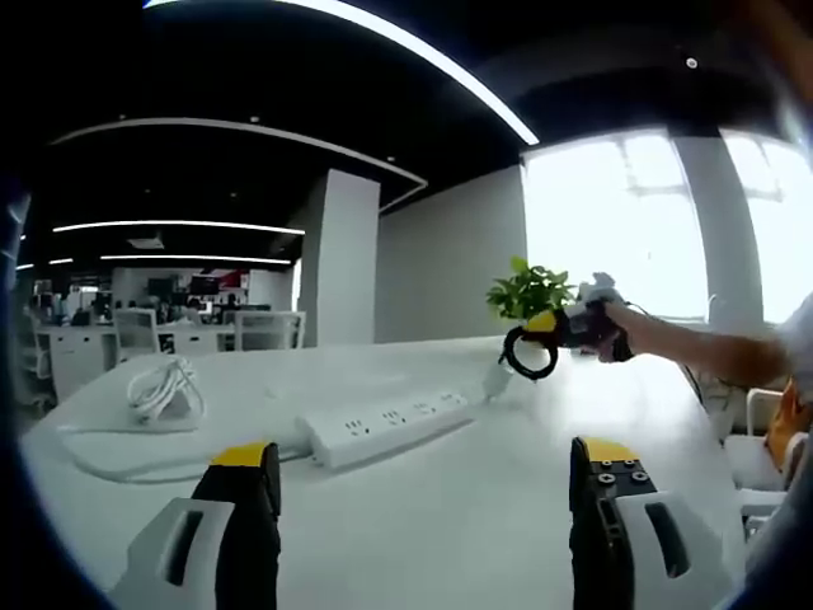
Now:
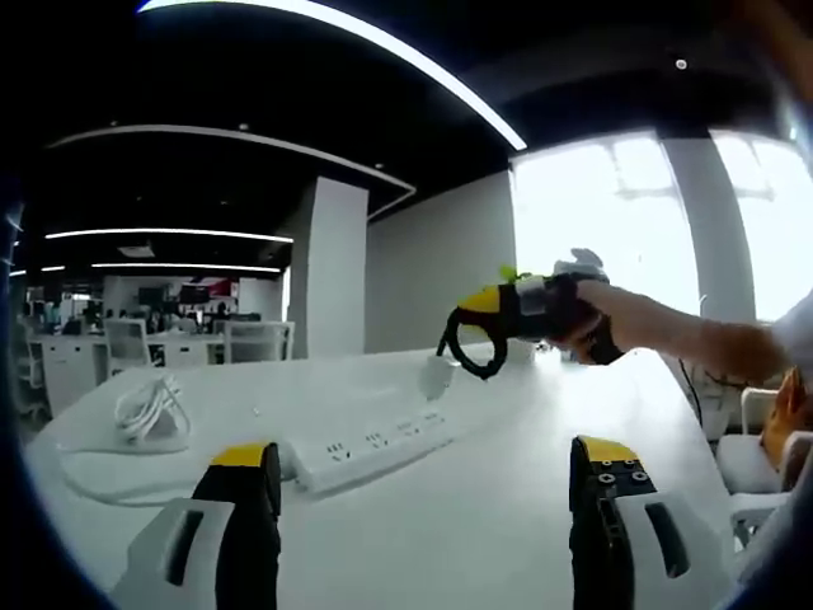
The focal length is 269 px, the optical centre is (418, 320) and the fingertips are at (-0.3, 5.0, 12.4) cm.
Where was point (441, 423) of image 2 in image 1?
[457, 404]
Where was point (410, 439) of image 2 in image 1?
[427, 417]
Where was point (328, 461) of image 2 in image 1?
[347, 437]
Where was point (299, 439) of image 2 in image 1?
[316, 417]
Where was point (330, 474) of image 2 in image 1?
[348, 450]
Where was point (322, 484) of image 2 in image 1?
[339, 460]
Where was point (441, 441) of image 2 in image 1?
[458, 420]
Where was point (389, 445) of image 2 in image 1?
[406, 422]
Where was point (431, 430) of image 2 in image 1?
[447, 409]
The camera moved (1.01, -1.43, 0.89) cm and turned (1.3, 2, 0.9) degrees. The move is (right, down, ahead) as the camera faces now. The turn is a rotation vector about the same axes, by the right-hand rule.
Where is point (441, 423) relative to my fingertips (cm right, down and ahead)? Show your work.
Same point in image 1: (457, 404)
Lens distortion: too large to triangulate
Estimated depth ≈ 30.5 cm
Right of the camera ≈ 2.7 cm
Down from the camera ≈ 12.3 cm
Offset = (right, down, depth) - fingertips = (2.7, 12.3, 30.5) - (-0.3, 5.0, 12.4) = (3.0, 7.3, 18.1) cm
Between the fingers? no
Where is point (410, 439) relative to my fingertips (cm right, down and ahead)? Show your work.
Same point in image 1: (427, 417)
Lens distortion: too large to triangulate
Estimated depth ≈ 26.6 cm
Right of the camera ≈ -0.8 cm
Down from the camera ≈ 12.5 cm
Offset = (right, down, depth) - fingertips = (-0.8, 12.5, 26.6) - (-0.3, 5.0, 12.4) = (-0.5, 7.5, 14.2) cm
Between the fingers? no
